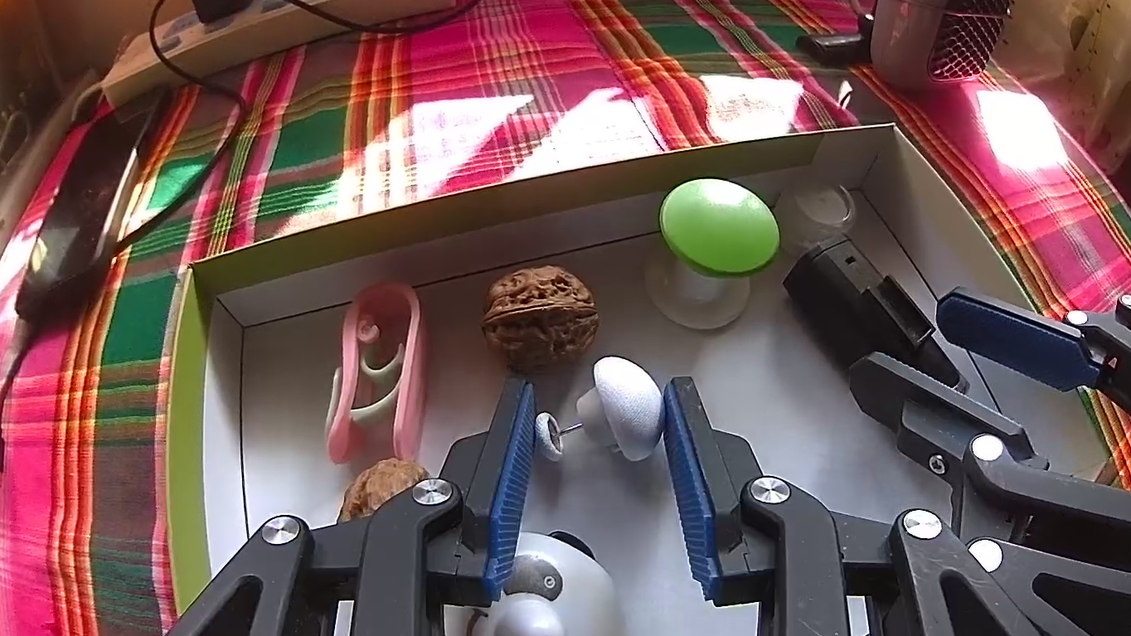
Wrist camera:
Considering only width, is the walnut seen at 541,318 narrow enough to pass between fingers opened to 4 centimetres? -> Yes.
Which direction, right or left, gets the pink clip seen at 378,381 over to the white open box seen at 913,165? -> Right.
From the camera's view, to reach the green mushroom lamp seen at 718,231, which way must the pink clip seen at 378,381 travel horizontally? -> Right.
Which horizontal direction does the white open box seen at 913,165 take toward the walnut seen at 541,318 in this image, right or left? -> Left.
Look at the panda ball seen at 540,629: is the green mushroom lamp seen at 718,231 to its left or its right in the photo? -> Right.
